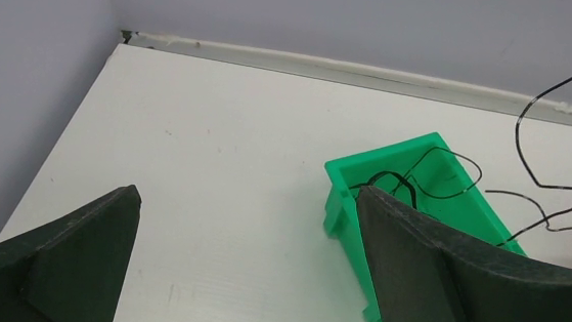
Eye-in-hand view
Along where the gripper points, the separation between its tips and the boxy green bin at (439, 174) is 5 inches.
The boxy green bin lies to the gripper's right.
